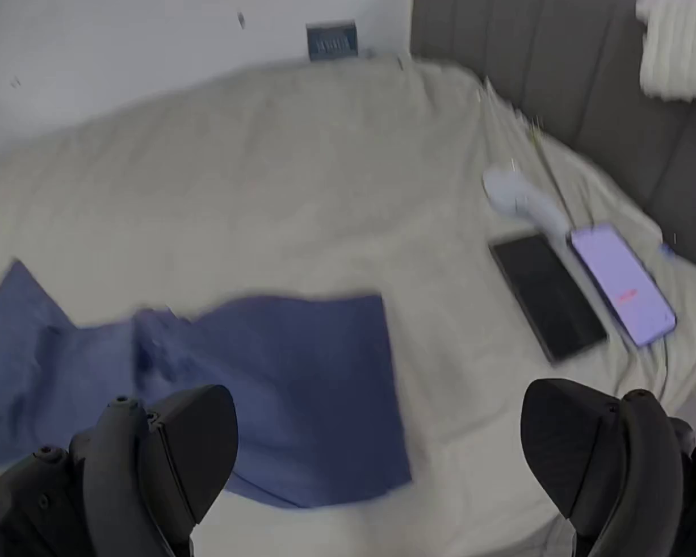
i need the depth for the point at (403, 140)
=> The camera is 47.2 centimetres from the point at (403, 140).
Range to the point at (442, 467)?
=> 22.3 centimetres.
What distance separates the point at (442, 467) from the point at (403, 140)?
=> 44.5 centimetres
If I drew a straight line from the point at (255, 53) to the point at (457, 197), how long would it be?
=> Straight line: 96.5 centimetres.
Ranking the point at (443, 455) and the point at (255, 53) by distance from the camera, which comes out farther?
=> I'd go with the point at (255, 53).
What's the distance from my viewpoint to the point at (480, 122)?
=> 48.2 centimetres, roughly.
Work out which of the point at (323, 438) and the point at (457, 197) is closer to the camera.
=> The point at (323, 438), it seems.
Tell me how far it is between the point at (323, 438) and the point at (443, 455).
=> 9.5 centimetres
